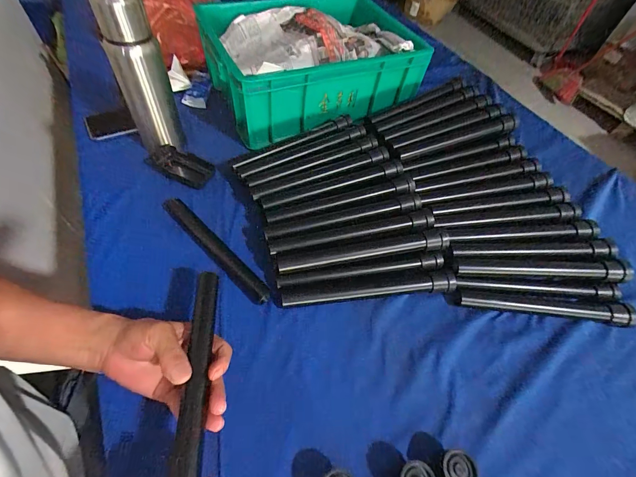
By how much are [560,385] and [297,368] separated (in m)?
0.334

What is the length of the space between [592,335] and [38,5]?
1556 mm

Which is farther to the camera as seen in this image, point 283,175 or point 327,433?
point 283,175

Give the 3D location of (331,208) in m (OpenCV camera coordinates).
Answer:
(0.021, -0.046, 0.477)

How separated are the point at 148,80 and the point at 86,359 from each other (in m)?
0.391

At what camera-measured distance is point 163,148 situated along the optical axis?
54.9 cm

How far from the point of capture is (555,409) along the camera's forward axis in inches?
15.10

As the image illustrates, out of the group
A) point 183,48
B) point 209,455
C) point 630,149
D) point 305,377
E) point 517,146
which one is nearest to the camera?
point 209,455

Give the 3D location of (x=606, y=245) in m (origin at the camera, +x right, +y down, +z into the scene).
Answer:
(0.428, 0.009, 0.462)

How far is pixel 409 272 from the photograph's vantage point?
0.456 m

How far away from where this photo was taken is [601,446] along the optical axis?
363mm

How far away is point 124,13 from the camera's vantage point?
39.1 centimetres

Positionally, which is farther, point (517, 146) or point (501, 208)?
point (517, 146)

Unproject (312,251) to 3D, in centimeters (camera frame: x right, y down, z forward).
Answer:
(-0.8, 1.8, 43.6)

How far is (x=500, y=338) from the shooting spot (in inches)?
16.76

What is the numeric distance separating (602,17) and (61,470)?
308.3 cm

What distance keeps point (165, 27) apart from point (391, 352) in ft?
2.625

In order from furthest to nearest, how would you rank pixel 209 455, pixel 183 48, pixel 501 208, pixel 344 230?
pixel 183 48, pixel 501 208, pixel 344 230, pixel 209 455

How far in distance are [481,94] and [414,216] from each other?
338mm

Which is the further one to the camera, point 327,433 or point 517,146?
point 517,146

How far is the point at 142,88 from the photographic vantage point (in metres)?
0.470

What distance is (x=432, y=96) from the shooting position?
24.32 inches

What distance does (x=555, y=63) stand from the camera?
7.053ft
